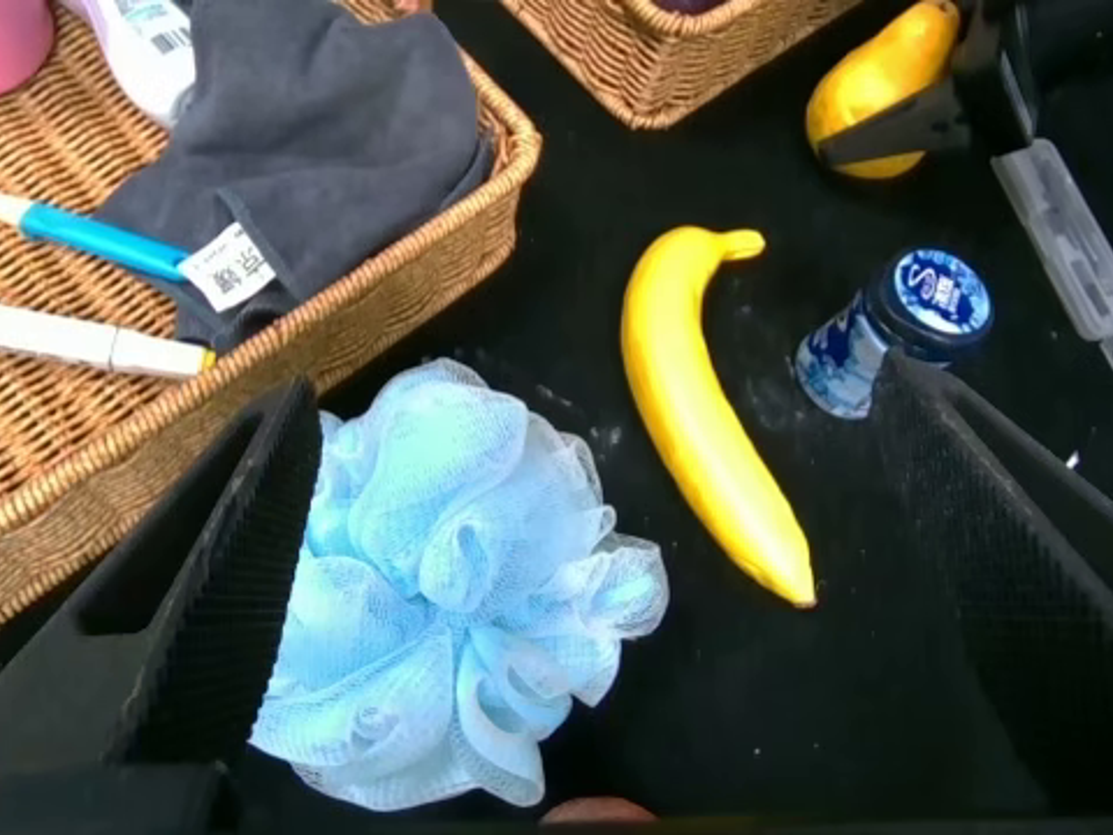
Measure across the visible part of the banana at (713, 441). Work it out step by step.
True size ≈ 15.6 cm
Edge pixels: (683, 228), (731, 558)
Apparent size = √((731 - 683)² + (558 - 228)²) = 333 px
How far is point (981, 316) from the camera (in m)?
0.297
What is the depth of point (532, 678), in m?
0.212
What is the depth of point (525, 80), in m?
0.411
